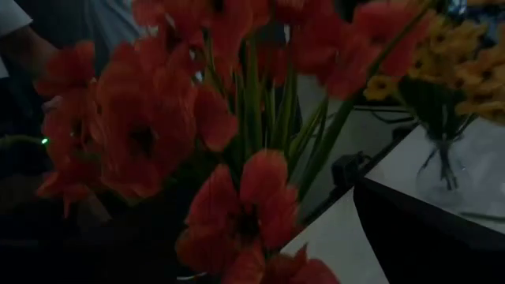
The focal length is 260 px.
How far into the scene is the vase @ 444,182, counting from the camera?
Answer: Looks like 38.7 cm.
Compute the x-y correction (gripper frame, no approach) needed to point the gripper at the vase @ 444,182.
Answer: Shift 27.6 cm to the right and 13.6 cm down.
